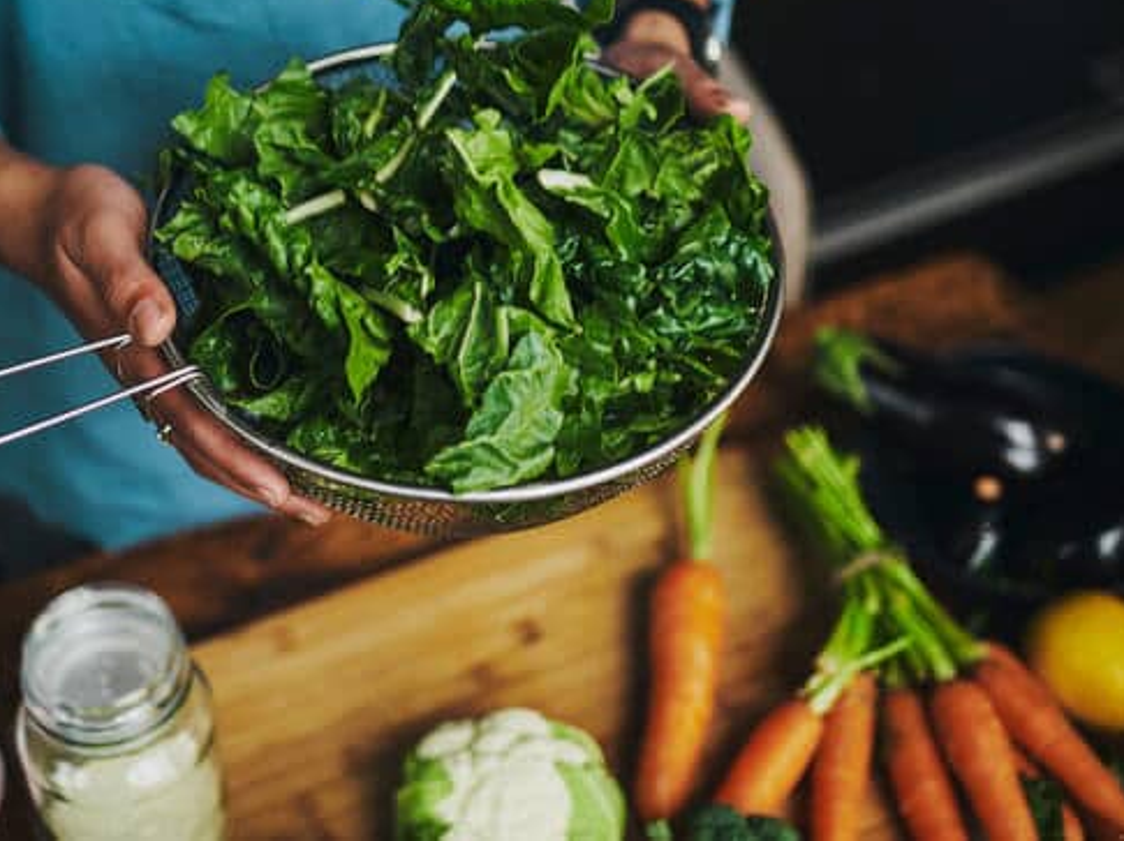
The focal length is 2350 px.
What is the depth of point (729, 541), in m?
1.16
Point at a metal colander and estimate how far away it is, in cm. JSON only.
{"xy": [299, 467], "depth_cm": 87.0}
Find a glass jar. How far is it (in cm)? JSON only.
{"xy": [116, 722], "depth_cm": 93.6}
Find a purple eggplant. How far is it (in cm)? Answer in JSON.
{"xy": [977, 405], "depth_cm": 116.7}
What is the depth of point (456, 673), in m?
1.10
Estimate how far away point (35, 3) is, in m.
1.04
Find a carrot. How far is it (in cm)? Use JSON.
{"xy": [683, 650], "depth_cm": 107.8}
